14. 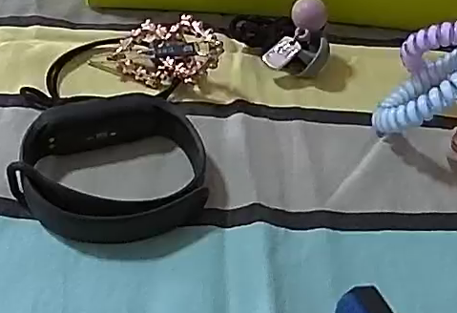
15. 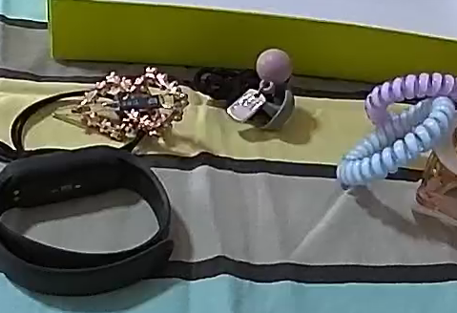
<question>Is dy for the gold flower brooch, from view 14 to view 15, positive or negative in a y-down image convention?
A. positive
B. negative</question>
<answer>A</answer>
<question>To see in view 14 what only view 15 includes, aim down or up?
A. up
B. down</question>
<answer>A</answer>
